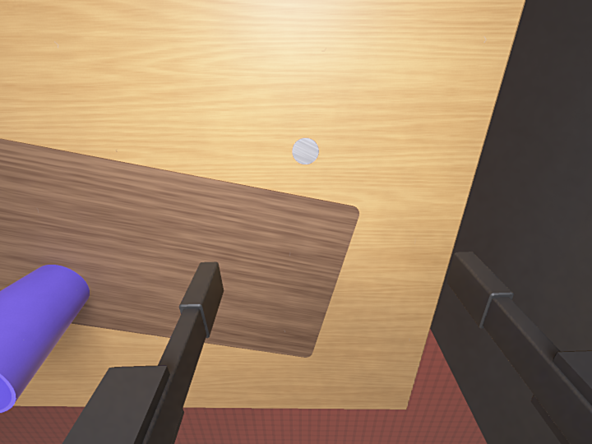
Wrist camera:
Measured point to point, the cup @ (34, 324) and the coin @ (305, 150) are 10.8 inches apart.
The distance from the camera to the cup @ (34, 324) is 9.8 inches.
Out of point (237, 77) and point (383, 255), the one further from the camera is point (383, 255).
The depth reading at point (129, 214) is 10.8 inches.
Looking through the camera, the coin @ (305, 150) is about 9.6 inches away.
